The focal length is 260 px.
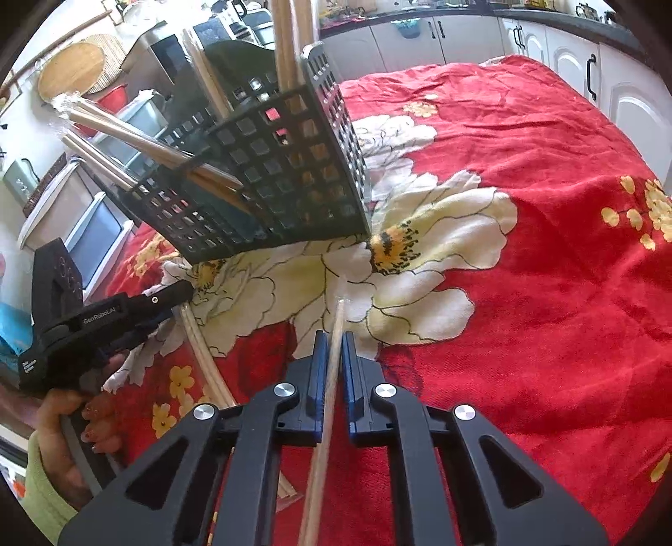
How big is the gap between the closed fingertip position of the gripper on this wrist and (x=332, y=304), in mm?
26

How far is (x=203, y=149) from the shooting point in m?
0.12

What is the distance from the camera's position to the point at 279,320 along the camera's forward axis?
0.495ft

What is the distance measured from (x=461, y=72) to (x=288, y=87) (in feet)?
1.22

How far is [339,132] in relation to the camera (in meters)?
0.12

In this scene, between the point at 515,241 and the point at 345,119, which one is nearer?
the point at 515,241

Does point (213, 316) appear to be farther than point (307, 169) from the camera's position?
Yes

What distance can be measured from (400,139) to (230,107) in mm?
152

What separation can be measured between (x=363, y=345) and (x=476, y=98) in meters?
0.30

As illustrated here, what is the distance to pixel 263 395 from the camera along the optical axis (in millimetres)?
73

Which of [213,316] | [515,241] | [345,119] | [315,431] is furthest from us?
[213,316]

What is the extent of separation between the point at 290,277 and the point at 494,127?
0.23m

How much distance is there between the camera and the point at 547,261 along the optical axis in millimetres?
104

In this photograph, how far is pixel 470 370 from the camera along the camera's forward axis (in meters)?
0.10

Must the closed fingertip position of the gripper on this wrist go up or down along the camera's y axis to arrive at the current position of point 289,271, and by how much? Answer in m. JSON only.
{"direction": "up", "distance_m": 0.040}

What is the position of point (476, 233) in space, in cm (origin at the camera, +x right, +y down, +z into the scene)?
(7.9, -2.4, 12.7)

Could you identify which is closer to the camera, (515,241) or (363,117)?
(515,241)

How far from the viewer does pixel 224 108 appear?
0.14 metres

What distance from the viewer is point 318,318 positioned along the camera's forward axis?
0.14m

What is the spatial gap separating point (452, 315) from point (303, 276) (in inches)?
3.55

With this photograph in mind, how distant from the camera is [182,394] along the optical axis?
0.485 ft

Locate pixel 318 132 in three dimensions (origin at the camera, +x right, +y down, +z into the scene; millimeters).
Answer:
(-7, -68, 109)

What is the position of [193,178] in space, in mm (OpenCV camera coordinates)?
(-90, -63, 139)

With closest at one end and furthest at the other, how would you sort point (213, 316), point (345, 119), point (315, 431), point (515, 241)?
1. point (315, 431)
2. point (515, 241)
3. point (345, 119)
4. point (213, 316)

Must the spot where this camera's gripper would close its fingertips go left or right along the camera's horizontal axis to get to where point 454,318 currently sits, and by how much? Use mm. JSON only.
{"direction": "right", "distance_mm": 57}

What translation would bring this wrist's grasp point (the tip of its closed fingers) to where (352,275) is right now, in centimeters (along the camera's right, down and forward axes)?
(1.0, -3.7, 1.9)

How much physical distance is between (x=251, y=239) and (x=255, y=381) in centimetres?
10.2
